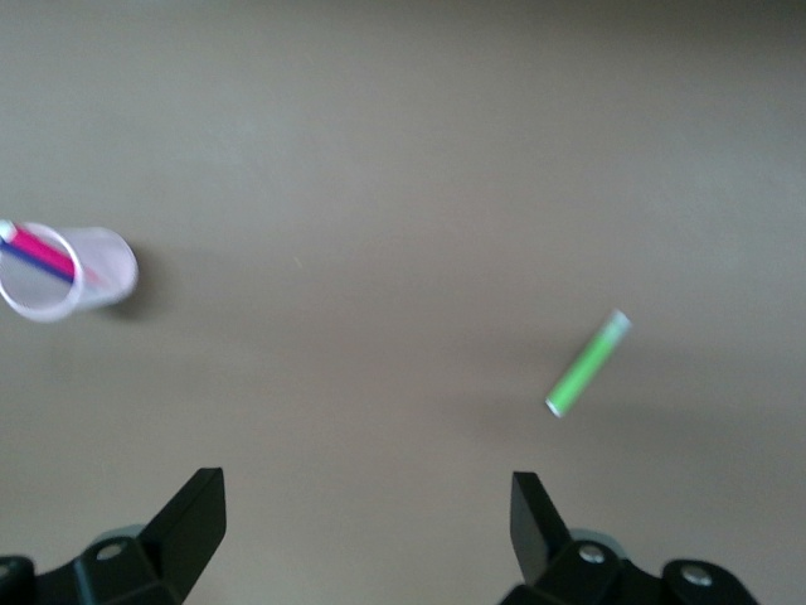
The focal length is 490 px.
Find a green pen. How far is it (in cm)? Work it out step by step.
Pixel: (600, 347)
Edges: (552, 410), (625, 315)
Size in the image = sqrt((625 - 552)^2 + (410 - 315)^2) = 120 px
Real size ≈ 13.6 cm
Distance from the camera = focal length * real size / size in the image = 490 * 13.6 / 120 = 55.5 cm
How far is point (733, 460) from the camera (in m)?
0.56
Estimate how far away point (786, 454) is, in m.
0.56
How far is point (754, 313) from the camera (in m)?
0.54
